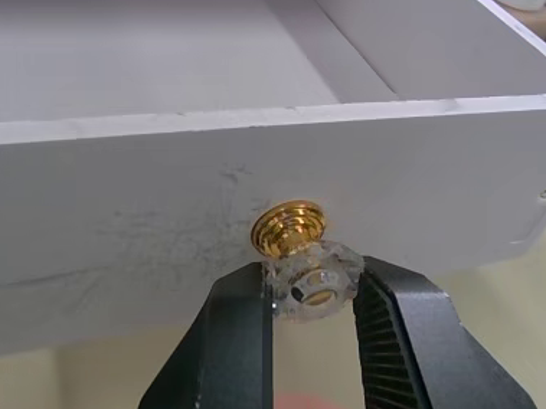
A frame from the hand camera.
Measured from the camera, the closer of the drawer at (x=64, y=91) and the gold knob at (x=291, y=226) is the gold knob.
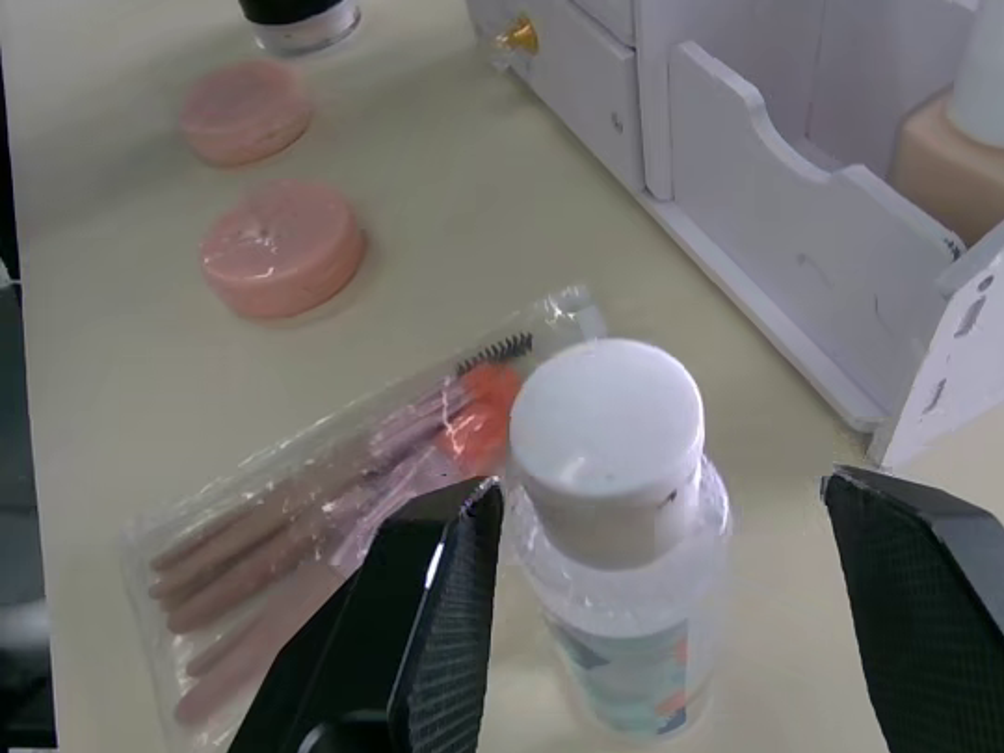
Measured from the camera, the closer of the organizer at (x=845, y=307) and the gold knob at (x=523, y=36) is the organizer.
